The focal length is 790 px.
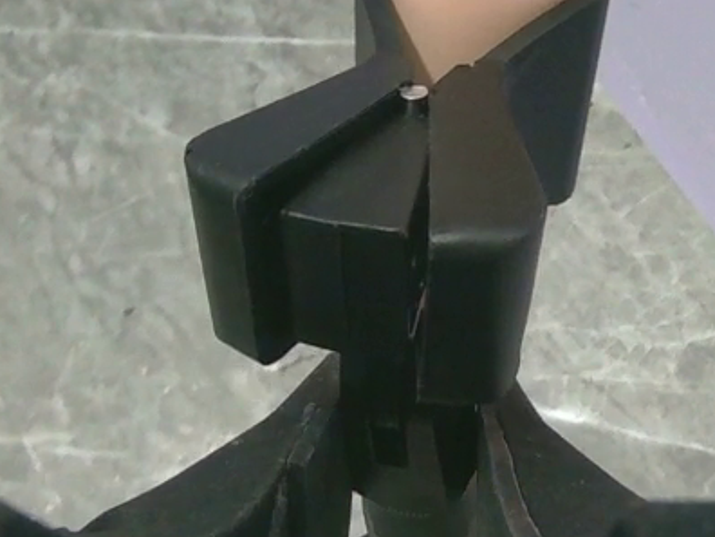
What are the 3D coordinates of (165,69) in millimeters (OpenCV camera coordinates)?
(-99, -104, 425)

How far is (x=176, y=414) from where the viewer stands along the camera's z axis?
31.8 centimetres

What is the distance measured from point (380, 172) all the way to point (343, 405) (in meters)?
0.038

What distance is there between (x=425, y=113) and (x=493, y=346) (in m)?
0.035

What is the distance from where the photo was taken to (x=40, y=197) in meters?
0.377

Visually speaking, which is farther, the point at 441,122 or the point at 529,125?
the point at 529,125

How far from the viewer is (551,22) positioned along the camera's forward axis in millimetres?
114

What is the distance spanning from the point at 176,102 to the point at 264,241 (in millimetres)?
343

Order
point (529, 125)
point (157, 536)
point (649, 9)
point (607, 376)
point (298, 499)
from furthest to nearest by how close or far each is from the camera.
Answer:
point (649, 9)
point (607, 376)
point (529, 125)
point (298, 499)
point (157, 536)

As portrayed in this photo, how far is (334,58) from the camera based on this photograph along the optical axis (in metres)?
0.431

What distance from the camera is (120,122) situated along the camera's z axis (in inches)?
15.88

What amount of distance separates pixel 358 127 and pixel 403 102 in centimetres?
1.1

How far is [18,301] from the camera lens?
347 mm

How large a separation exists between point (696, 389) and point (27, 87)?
354mm

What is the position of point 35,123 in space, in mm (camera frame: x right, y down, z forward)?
(-156, -70, 402)

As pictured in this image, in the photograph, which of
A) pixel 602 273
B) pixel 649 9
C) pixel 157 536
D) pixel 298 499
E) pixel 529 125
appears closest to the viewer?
pixel 157 536

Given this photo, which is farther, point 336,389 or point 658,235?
point 658,235

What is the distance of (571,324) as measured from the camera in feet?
1.117

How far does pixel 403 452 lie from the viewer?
119 millimetres

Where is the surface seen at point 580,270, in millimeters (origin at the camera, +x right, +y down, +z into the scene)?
(104, 1, 356)

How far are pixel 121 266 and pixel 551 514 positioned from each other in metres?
0.309

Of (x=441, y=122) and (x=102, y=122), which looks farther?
(x=102, y=122)

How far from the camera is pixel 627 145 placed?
0.399 meters
